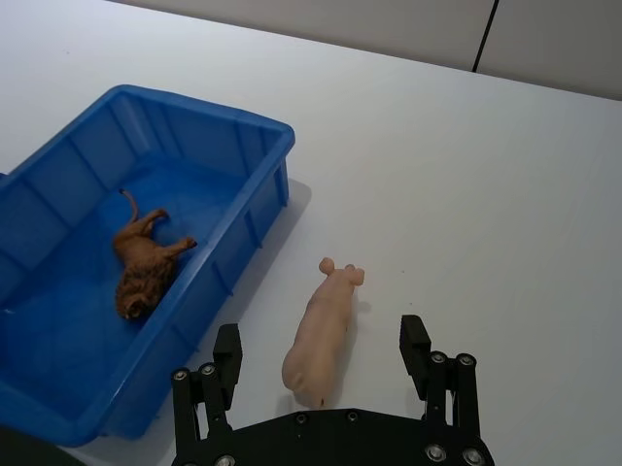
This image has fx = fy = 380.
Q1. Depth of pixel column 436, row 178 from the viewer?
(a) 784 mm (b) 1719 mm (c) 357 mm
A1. (c)

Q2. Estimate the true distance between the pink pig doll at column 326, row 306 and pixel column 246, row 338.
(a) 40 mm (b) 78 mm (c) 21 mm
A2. (b)

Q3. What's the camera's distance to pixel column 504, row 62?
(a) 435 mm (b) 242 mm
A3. (a)

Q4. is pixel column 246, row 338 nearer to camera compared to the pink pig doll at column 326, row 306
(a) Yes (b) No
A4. (b)

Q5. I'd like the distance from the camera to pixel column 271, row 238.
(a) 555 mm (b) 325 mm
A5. (b)

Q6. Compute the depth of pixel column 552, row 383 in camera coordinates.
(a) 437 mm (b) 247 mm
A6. (b)

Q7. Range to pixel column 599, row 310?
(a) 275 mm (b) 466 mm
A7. (a)

